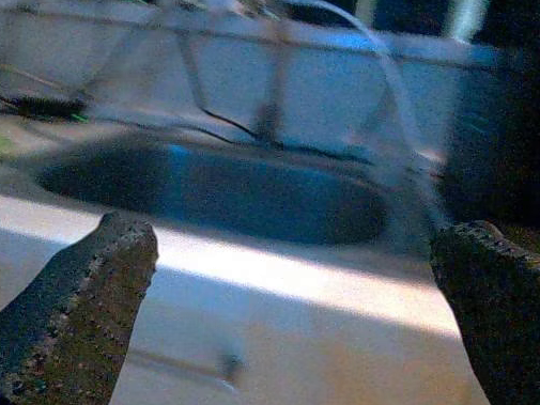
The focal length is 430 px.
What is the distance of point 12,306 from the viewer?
6.5 cm

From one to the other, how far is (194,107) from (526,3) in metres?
0.578

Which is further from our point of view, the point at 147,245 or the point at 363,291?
the point at 363,291

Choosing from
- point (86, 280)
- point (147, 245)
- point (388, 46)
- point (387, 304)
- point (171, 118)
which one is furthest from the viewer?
point (171, 118)

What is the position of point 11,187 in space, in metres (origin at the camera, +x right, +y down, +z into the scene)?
(-0.276, -0.016, 0.453)

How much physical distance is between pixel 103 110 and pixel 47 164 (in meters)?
0.355

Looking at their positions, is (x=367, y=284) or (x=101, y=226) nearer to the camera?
(x=101, y=226)

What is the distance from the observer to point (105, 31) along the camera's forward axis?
823 mm

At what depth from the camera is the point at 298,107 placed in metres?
0.801

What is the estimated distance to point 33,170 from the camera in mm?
521

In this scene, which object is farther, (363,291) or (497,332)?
(363,291)

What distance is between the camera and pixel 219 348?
352 mm

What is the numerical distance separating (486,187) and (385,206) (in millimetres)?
171

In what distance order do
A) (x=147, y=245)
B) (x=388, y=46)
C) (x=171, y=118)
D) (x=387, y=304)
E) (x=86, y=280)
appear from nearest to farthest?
(x=86, y=280) → (x=147, y=245) → (x=387, y=304) → (x=388, y=46) → (x=171, y=118)

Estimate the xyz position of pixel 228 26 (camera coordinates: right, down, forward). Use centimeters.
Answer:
(-7.6, -31.6, 76.4)

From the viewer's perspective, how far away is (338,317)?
31.9cm

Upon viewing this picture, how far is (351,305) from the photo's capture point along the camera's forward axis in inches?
12.49

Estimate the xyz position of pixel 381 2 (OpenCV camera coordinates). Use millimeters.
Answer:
(199, -361, 772)

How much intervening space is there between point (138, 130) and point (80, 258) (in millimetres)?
786

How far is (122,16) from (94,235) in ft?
2.760

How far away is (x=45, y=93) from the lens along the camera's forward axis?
0.889m

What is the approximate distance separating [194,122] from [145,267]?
0.776 meters

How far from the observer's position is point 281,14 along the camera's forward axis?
2.386ft
